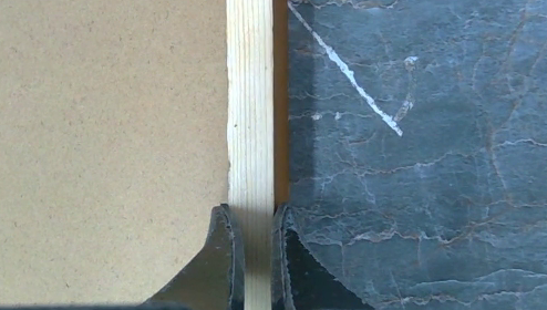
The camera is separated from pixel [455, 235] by 14.8 cm.
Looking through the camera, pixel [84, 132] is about 17.0 cm away.
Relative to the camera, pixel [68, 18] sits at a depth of 17.2 cm.
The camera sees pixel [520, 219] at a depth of 14.4 cm.
